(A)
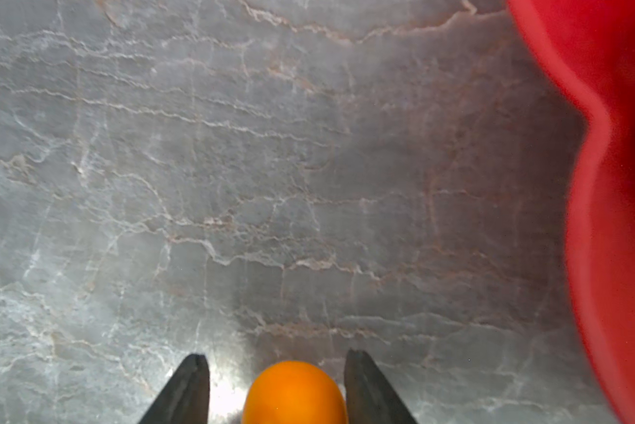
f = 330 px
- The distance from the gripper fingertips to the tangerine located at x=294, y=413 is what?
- 11 mm.
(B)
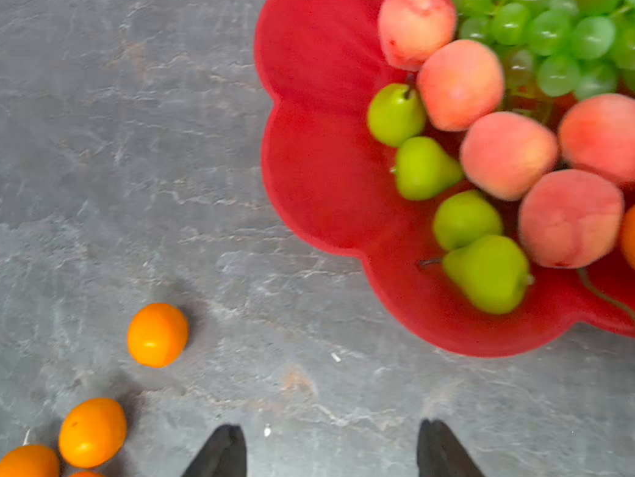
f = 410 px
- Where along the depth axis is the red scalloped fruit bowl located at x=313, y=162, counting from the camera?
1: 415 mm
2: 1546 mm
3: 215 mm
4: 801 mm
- 3: 215 mm
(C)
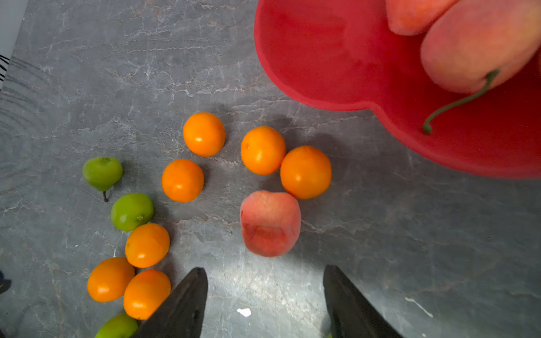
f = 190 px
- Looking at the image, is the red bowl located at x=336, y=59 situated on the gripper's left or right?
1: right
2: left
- 1: right
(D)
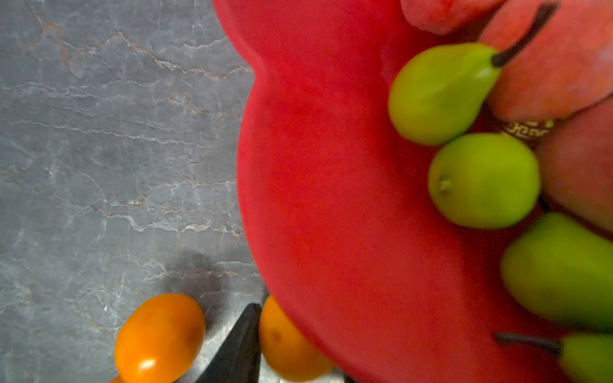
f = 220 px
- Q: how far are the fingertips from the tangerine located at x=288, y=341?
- 21 mm.
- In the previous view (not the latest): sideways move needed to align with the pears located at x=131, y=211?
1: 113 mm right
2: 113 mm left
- 2: 113 mm left
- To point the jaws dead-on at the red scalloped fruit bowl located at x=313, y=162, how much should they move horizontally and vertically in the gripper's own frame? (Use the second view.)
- 10 mm left; 13 mm up.
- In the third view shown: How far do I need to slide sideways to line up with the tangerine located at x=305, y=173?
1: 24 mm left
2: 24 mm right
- 2: 24 mm right
